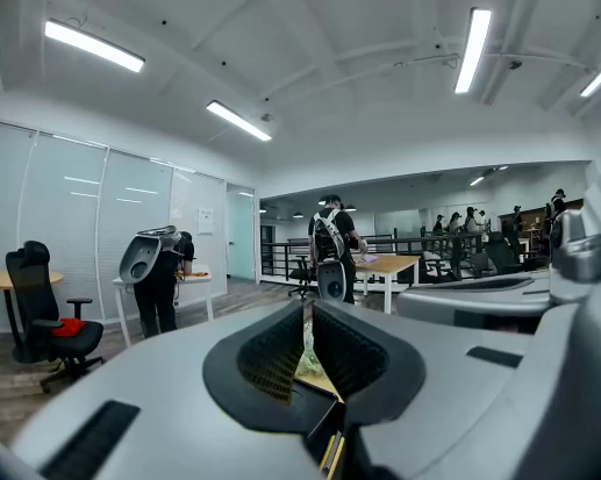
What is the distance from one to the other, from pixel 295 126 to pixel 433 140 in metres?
2.72

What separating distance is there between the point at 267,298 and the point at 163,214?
216.6cm

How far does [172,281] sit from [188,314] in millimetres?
1259

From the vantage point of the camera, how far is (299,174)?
3601mm

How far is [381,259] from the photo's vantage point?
85.60 inches

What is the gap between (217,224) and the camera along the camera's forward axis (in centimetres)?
316.0

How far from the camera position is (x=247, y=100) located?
7.799 feet

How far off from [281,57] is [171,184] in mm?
2522

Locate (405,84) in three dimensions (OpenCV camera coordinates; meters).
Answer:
(1.752, -2.565, 1.989)

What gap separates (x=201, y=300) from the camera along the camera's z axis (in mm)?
2804

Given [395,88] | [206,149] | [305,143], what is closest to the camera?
[395,88]

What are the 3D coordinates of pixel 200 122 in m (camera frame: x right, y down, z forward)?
(-1.893, -2.127, 2.604)

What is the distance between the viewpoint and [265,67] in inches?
73.58

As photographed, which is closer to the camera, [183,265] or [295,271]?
[183,265]

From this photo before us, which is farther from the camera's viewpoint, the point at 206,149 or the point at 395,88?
the point at 206,149

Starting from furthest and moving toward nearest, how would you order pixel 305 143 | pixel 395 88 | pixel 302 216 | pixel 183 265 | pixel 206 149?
pixel 302 216 > pixel 305 143 > pixel 206 149 > pixel 395 88 > pixel 183 265

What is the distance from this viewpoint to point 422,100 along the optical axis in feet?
7.29

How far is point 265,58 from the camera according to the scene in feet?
5.59

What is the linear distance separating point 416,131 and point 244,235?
4.24 metres

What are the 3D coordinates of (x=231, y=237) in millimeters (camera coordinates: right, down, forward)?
(-1734, -39, 4328)

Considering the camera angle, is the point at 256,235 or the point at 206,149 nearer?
the point at 206,149

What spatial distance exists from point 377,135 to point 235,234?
3.85 metres

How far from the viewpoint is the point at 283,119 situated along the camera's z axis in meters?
3.05
